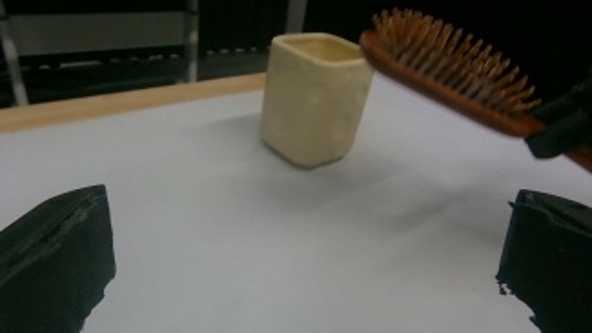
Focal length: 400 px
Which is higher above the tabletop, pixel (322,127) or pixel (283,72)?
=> pixel (283,72)
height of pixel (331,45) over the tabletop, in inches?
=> ~4.1 inches
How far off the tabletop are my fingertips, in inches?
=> ~5.6 inches
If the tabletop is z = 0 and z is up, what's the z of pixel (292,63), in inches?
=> ~4.0 inches
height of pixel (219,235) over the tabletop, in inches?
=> ~0.0 inches
